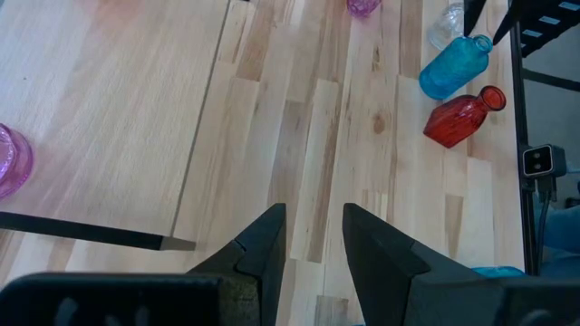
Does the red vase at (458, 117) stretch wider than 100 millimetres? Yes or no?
No.

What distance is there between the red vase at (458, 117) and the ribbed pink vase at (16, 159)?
Approximately 500 millimetres.

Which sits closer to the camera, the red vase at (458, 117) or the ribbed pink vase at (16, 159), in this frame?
The ribbed pink vase.

